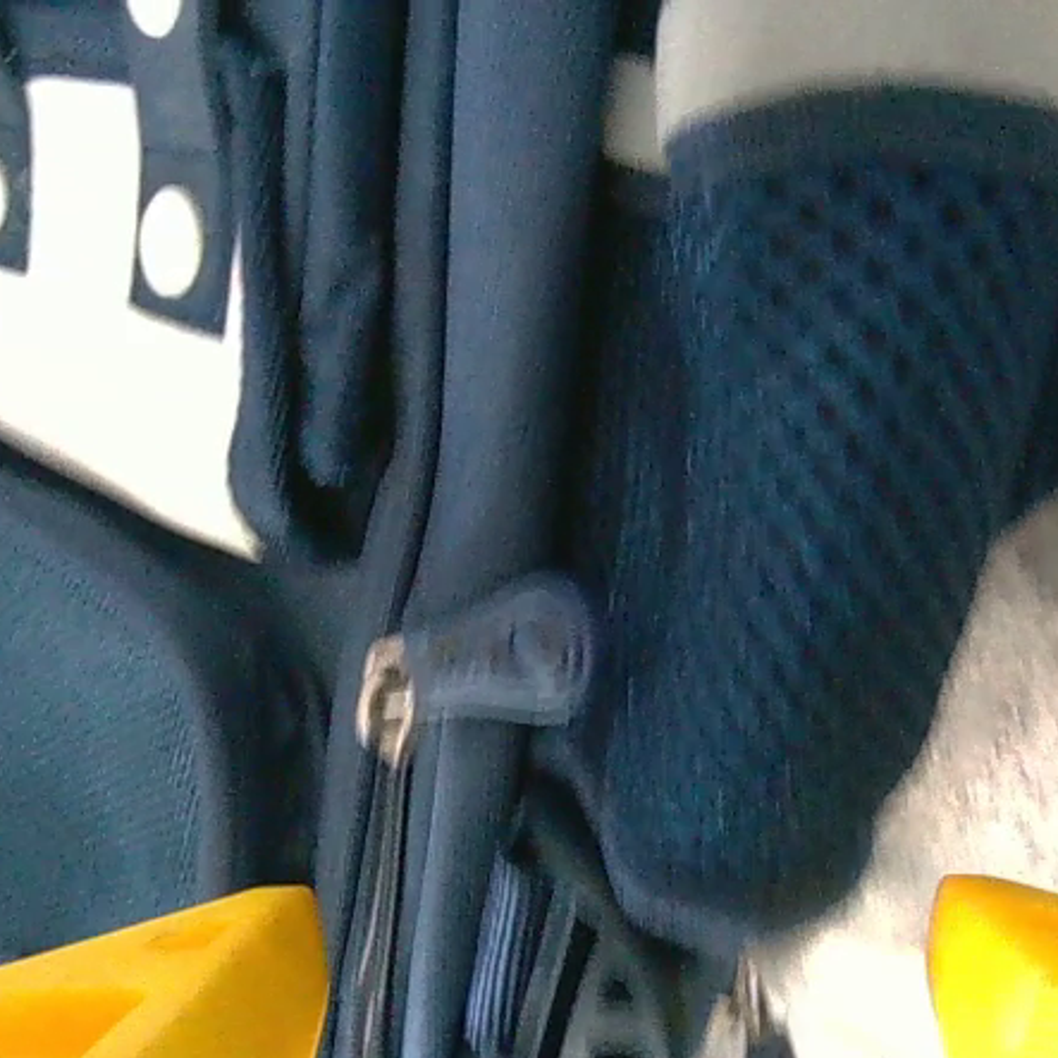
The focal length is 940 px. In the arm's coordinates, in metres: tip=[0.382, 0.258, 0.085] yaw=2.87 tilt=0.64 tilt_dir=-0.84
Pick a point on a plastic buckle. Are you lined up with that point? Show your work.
Plastic buckle: at (593, 1052)
Where the gripper would land, going straight down: (630, 924)
Error right in the picture ≈ -0.005 m
Error up in the picture ≈ -0.016 m
Picture right, in the arm's axes = (cos(yaw), sin(yaw)) = (cos(2.87), sin(2.87)) = (-0.963, 0.268)
Picture up, in the arm's axes = (-sin(yaw), cos(yaw)) = (-0.268, -0.963)
Move = error right × picture right + error up × picture up = -0.005 × (-0.963, 0.268) + (-0.016) × (-0.268, -0.963) = (0.009, 0.014) m
New position = tip + move = (0.382, 0.258) + (0.009, 0.014) = (0.391, 0.272) m
Length of the move = √(0.009² + 0.014²) = 0.017 m
Lined up (within 0.02 m)? 0.017 < 0.02, so yes
